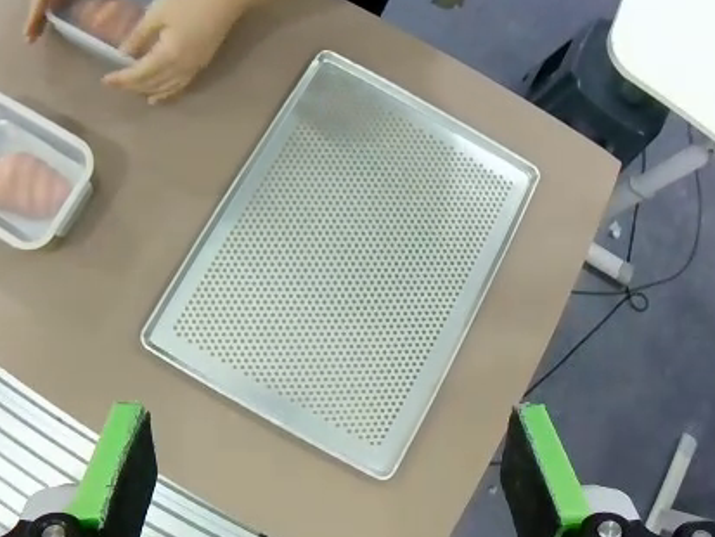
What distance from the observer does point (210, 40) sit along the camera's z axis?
59.9 cm

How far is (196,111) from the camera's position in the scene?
2.286 ft

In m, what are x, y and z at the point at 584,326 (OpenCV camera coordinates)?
(0.628, 0.163, 1.652)

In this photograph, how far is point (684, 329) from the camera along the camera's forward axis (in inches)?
66.69

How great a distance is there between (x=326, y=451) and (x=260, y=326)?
0.151 metres

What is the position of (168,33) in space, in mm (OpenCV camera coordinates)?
(-189, -235, 579)

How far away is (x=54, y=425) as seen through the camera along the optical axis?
2.427ft

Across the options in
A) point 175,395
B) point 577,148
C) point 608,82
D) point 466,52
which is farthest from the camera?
point 466,52

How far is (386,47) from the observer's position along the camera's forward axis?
0.744 m

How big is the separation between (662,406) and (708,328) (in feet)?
0.961

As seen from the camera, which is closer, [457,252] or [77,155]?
[77,155]

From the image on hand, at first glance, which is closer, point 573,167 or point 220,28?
point 220,28

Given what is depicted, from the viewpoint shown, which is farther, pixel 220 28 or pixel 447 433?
pixel 447 433

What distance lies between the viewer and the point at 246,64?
715 mm

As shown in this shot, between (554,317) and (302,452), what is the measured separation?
328 mm

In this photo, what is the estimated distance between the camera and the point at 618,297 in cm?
167.9

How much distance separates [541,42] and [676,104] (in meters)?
1.144

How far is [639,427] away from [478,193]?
124.6 cm

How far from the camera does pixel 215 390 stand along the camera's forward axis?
0.646 m

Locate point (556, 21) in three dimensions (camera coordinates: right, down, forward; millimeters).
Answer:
(653, -791, 1850)

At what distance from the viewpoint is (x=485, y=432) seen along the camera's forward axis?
2.225ft

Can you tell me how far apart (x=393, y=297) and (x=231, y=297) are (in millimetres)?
178

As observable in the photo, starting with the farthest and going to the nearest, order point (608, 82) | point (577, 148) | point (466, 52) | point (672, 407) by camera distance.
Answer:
point (466, 52), point (672, 407), point (608, 82), point (577, 148)
